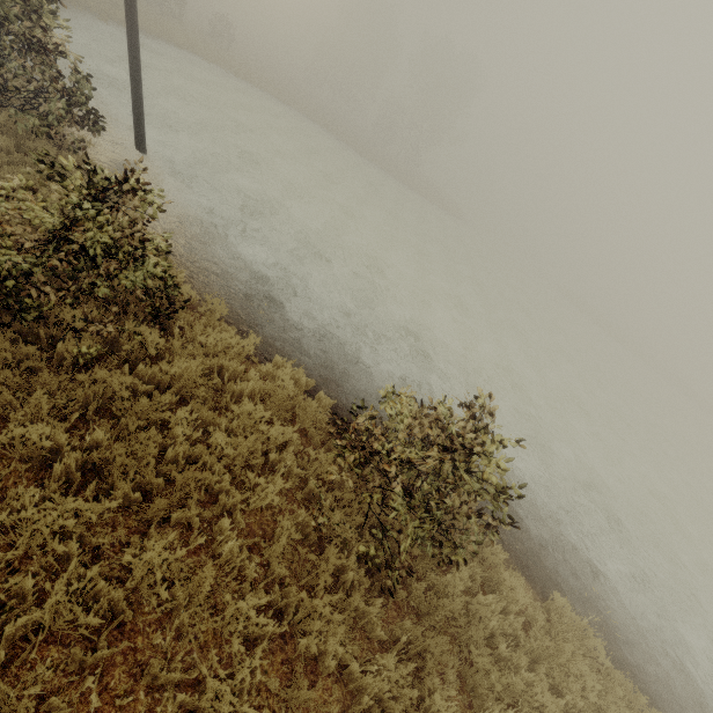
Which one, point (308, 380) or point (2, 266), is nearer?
point (2, 266)

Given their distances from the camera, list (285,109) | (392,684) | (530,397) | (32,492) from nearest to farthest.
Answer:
(32,492) → (392,684) → (530,397) → (285,109)

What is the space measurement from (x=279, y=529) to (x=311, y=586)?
33.4 inches

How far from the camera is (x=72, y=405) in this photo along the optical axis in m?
4.15

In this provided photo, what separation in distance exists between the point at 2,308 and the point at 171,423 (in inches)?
103

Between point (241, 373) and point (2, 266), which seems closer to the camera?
point (2, 266)

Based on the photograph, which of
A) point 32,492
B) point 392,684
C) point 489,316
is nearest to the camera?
point 32,492

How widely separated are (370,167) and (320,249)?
27.2m

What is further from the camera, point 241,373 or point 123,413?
point 241,373

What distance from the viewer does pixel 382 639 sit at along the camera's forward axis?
14.5 feet

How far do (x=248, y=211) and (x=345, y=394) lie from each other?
774 centimetres

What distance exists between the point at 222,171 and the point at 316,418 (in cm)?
1102

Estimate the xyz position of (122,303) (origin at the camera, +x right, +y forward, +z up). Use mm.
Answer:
(-3220, 5151, 725)

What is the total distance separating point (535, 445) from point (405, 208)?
24.4 meters

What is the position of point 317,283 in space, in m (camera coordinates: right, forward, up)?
(-1.15, 11.09, 2.20)

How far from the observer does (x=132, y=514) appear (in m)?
4.05

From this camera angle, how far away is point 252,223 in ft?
37.9

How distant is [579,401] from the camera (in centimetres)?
1885

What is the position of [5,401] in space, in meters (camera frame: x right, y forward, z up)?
(-3.72, 3.98, -0.47)

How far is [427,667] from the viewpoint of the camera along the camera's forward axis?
4111 millimetres

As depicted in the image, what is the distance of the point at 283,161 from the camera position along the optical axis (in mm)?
19487
